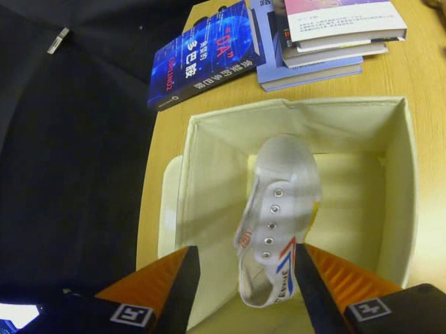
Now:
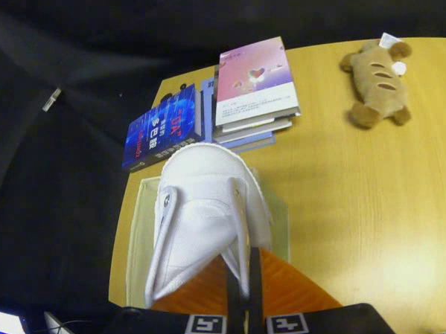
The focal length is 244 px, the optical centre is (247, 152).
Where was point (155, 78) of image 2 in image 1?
[182, 6]
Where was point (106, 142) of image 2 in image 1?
[126, 81]
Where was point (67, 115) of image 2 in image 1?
[76, 56]
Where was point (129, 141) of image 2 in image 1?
[157, 72]
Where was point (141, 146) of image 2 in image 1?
[173, 76]
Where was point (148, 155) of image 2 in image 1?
[184, 86]
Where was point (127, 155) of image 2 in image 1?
[154, 89]
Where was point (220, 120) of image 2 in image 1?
[297, 36]
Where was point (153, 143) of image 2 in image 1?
[190, 70]
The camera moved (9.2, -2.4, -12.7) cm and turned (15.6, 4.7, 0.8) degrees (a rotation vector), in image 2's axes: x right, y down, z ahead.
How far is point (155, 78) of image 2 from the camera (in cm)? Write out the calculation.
Same point in image 1: (182, 6)
Lens distortion: too large to triangulate
Depth ≈ 83.0 cm
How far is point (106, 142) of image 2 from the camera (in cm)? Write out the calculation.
Same point in image 1: (126, 81)
Lens distortion: too large to triangulate
Depth ≈ 89.1 cm
